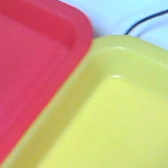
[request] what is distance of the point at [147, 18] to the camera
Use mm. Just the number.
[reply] 389
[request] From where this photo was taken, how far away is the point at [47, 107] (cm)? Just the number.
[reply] 32.5
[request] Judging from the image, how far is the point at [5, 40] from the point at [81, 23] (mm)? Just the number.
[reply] 85
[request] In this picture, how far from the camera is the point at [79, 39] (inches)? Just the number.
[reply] 13.8
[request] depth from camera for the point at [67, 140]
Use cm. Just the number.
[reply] 34.0
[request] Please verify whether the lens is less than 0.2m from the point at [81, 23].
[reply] No.
